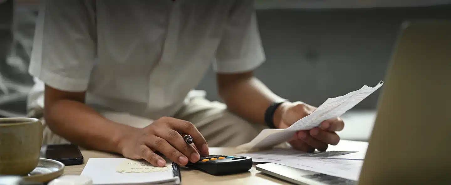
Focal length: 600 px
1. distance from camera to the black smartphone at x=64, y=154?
It's about 1024 mm away.
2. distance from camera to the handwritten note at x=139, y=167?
It's about 930 mm away.
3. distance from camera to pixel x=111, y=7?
It's about 1275 mm away.
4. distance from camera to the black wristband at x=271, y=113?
It's about 1256 mm away.
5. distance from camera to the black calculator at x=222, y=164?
It's about 903 mm away.
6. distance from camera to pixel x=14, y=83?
It's about 1671 mm away.
